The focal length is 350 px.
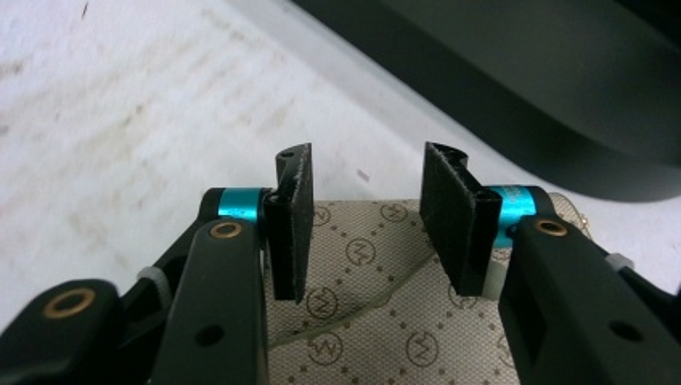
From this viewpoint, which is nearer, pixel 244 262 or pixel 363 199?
pixel 244 262

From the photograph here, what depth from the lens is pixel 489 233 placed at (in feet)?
0.26

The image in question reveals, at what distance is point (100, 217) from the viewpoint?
4.72 inches

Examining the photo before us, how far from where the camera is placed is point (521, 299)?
0.07 m

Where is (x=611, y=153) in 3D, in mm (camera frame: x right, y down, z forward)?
(93, -13, 119)

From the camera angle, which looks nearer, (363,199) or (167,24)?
(363,199)

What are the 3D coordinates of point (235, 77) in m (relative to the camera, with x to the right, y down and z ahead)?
(-0.045, -0.049, 0.150)

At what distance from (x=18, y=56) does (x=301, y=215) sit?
150 millimetres

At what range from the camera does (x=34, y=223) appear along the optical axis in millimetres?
117

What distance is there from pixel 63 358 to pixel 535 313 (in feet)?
0.25

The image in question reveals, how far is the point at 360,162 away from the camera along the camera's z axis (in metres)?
0.14

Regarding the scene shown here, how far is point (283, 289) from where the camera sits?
85 millimetres

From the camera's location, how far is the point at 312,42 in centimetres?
16.3

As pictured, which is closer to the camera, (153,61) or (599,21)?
(153,61)

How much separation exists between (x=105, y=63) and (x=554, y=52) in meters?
0.21

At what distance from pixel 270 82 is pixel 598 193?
0.14m

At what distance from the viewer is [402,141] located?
14.4cm
